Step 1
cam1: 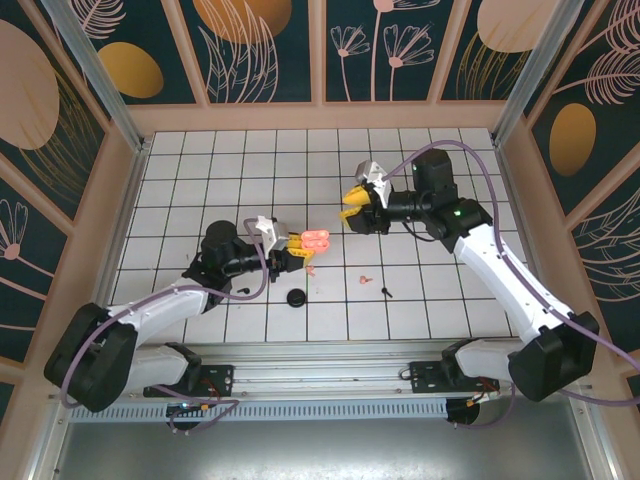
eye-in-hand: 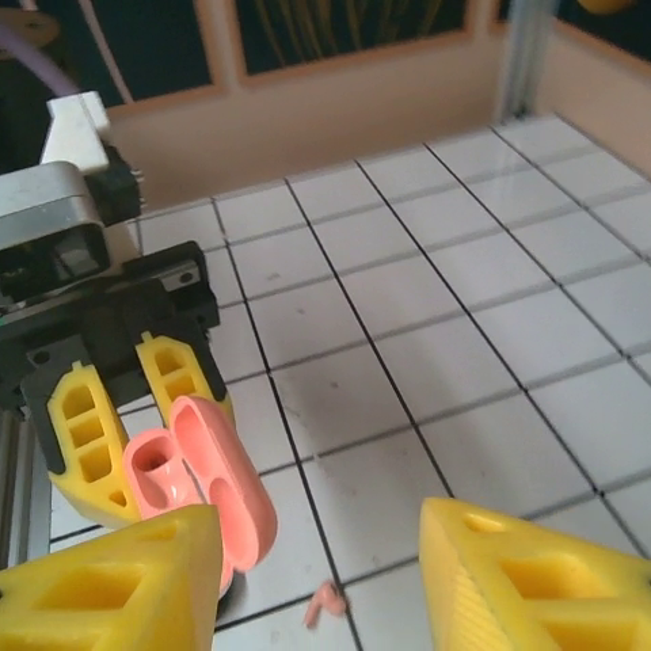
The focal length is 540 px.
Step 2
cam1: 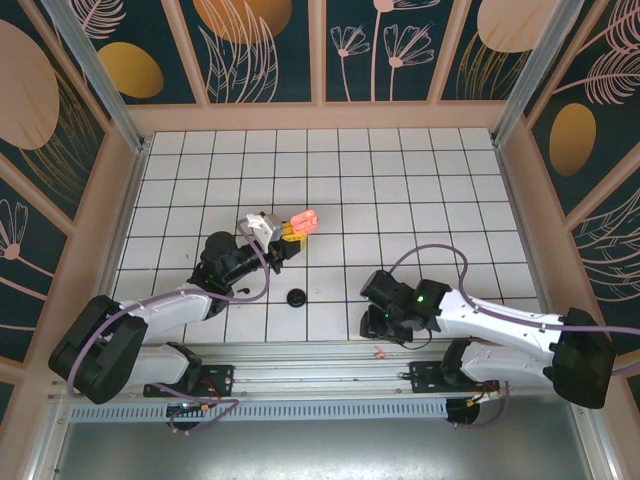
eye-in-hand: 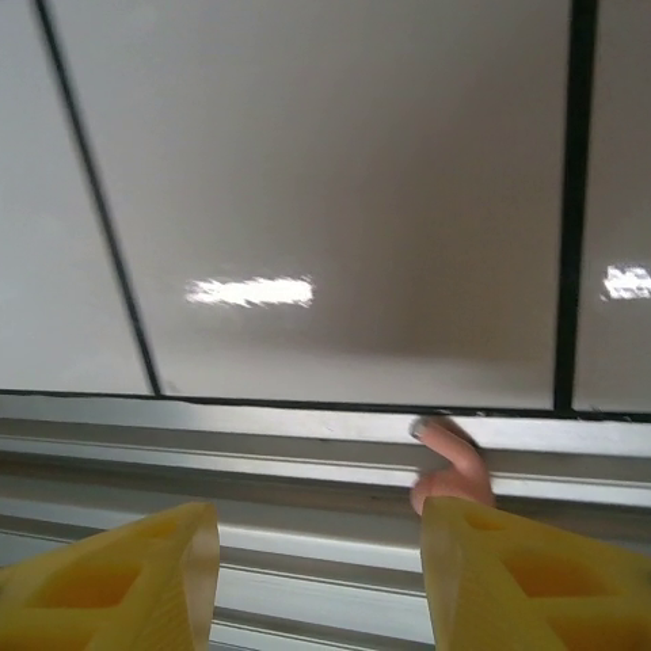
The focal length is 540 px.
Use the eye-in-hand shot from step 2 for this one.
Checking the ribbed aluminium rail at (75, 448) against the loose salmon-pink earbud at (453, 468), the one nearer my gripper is the loose salmon-pink earbud.
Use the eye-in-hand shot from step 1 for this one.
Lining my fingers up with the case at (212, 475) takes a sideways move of 32 millimetres left.
